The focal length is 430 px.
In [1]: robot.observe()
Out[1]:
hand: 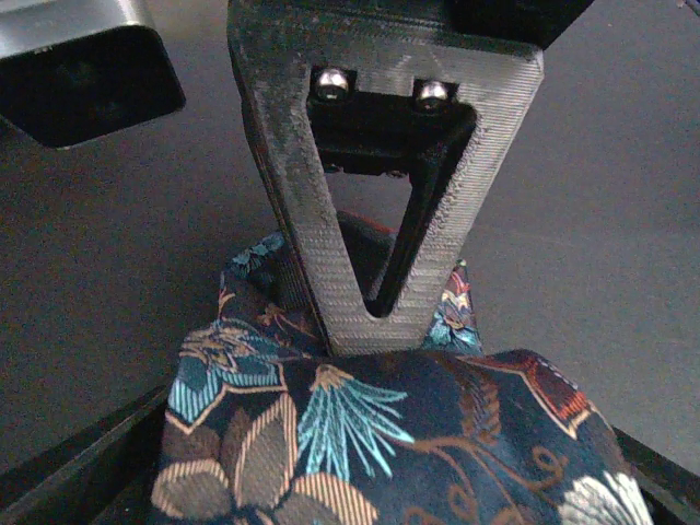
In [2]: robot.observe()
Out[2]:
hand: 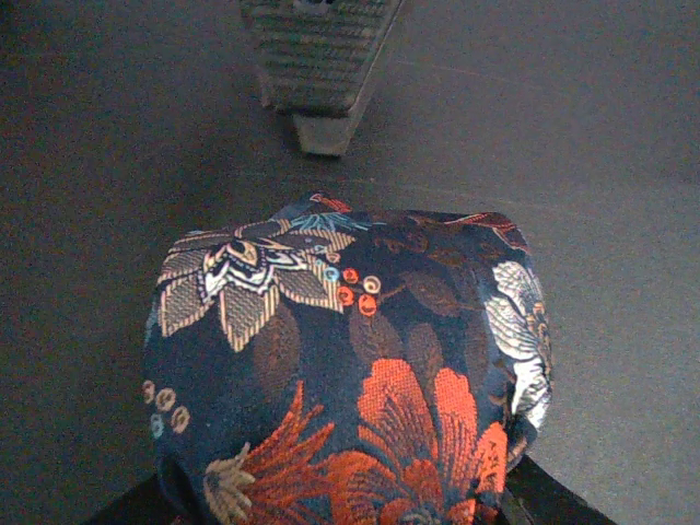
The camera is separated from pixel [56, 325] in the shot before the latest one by 13.1 centimeters.
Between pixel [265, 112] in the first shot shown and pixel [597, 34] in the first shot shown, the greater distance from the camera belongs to pixel [597, 34] in the first shot shown.
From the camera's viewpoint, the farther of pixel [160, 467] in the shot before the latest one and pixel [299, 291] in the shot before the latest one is pixel [299, 291] in the shot before the latest one.
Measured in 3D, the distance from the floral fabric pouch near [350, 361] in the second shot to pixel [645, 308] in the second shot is 12.3 centimeters.
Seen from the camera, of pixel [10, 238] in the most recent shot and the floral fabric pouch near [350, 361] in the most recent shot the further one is pixel [10, 238] in the most recent shot.
